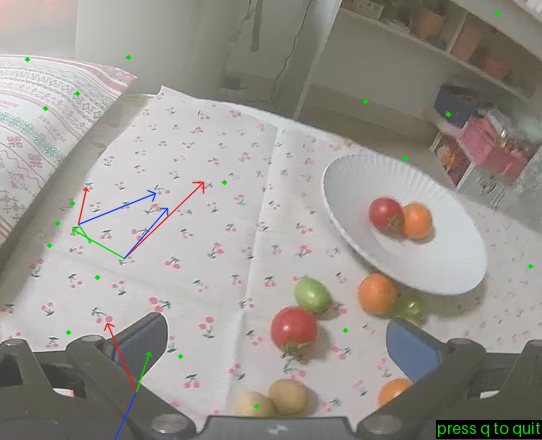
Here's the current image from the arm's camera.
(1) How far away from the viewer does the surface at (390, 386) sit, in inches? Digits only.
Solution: 9.5
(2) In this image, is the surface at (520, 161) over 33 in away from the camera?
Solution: Yes.
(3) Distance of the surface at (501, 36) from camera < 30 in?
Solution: No.
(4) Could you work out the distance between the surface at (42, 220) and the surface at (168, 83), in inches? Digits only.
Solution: 11.1
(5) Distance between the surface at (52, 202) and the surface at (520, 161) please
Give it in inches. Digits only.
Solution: 55.3
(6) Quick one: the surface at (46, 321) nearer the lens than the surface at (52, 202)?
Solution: Yes.
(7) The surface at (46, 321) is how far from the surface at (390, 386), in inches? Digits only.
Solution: 10.4
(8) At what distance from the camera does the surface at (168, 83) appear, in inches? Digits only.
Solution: 18.8
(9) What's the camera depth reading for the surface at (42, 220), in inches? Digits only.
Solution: 11.2
